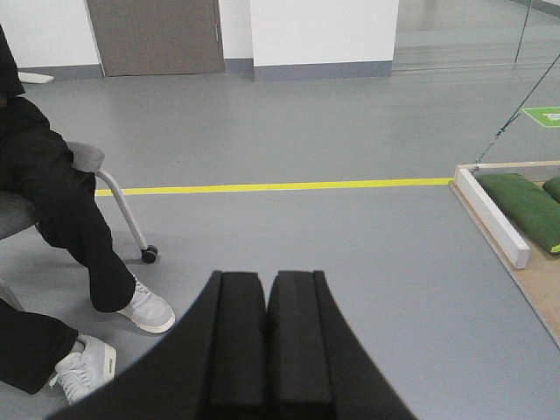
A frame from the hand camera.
Tell me the distance from the viewpoint to pixel <209, 154>. (in m)

2.16 meters

Pixel <525, 144> is how far from pixel <77, 46>? (in m)

2.97 meters

Quick one: pixel <365, 339> nearer the lens than pixel <396, 260>?

yes

